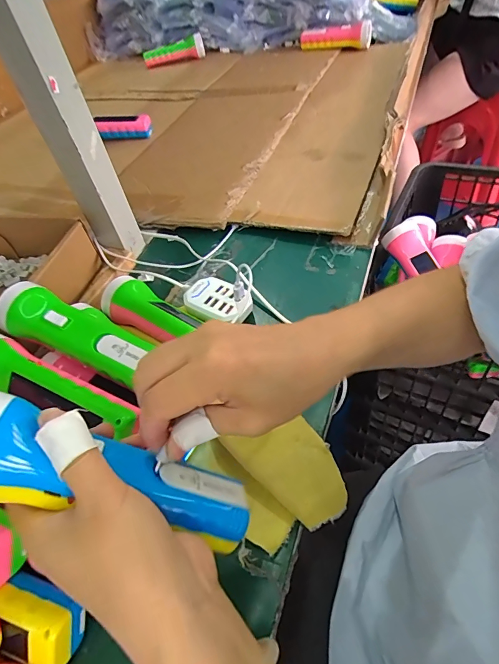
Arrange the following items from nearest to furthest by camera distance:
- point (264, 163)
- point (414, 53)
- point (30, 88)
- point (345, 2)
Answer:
1. point (30, 88)
2. point (264, 163)
3. point (414, 53)
4. point (345, 2)

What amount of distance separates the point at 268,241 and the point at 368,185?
169mm

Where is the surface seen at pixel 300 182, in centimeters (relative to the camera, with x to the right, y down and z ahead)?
(7.6, -22.1, 58.2)

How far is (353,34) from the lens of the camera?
0.907m

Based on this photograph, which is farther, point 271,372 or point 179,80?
point 179,80

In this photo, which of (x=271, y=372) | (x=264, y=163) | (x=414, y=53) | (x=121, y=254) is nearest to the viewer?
(x=271, y=372)

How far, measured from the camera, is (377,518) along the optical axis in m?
0.391

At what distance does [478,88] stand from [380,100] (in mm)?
769

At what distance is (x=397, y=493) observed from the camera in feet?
1.243

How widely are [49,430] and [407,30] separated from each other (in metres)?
1.144

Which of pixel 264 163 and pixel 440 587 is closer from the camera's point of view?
pixel 440 587

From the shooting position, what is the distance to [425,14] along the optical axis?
3.047 feet

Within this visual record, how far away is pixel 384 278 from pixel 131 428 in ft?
1.544

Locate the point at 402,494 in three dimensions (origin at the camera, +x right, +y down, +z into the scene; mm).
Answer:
(143, 152, 367)

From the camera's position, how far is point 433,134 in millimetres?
1479

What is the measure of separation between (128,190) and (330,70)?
1.839ft

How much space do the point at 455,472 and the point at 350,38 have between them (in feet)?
3.241

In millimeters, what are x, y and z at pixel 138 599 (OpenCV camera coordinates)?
(-47, 112, 165)

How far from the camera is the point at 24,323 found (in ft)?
1.139

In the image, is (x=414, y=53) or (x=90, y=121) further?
(x=414, y=53)

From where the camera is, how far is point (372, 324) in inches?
9.84

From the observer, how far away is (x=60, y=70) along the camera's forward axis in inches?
14.66

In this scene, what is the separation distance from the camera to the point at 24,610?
24.6 centimetres
